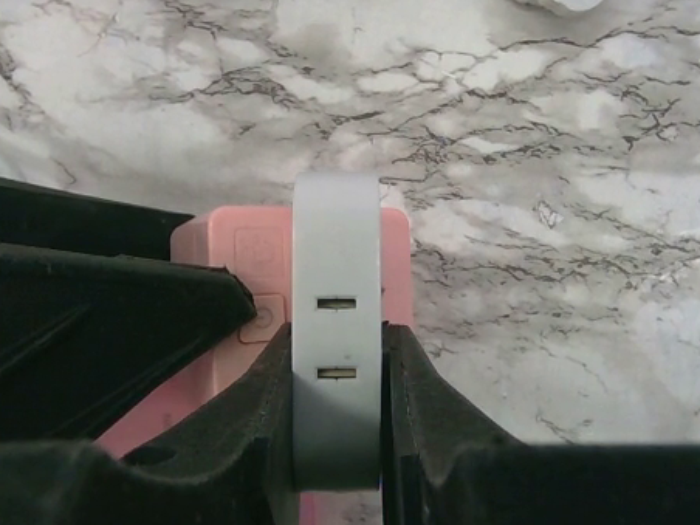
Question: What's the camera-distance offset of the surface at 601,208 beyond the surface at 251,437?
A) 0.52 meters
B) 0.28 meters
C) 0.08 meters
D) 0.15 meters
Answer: D

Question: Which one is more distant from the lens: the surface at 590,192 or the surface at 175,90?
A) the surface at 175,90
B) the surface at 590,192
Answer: A

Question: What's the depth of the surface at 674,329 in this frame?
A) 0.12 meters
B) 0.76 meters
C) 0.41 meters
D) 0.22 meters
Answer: D

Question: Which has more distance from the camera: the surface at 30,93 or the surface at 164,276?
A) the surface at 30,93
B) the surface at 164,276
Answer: A

